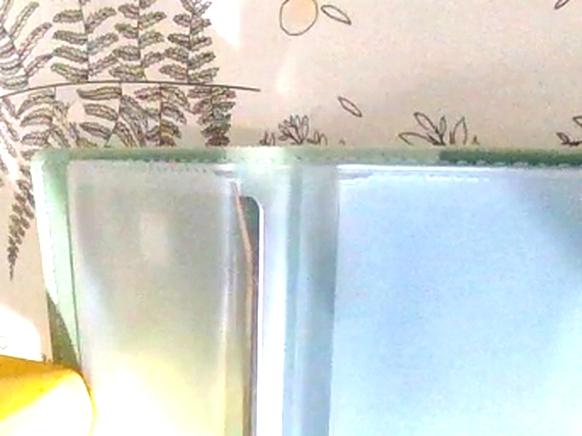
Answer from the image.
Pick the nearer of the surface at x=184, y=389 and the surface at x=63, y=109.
surface at x=184, y=389
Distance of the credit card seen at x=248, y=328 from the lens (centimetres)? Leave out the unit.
12.9
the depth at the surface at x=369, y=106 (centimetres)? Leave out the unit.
12.2
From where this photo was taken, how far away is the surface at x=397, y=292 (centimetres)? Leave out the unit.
10.9
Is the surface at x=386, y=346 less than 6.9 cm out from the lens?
Nope
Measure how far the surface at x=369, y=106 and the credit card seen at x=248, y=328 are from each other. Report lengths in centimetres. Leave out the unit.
4.7
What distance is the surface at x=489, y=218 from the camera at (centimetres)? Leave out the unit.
10.1
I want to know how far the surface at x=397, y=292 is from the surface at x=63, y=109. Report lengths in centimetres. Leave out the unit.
10.5
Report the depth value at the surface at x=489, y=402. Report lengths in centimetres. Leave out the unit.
10.1
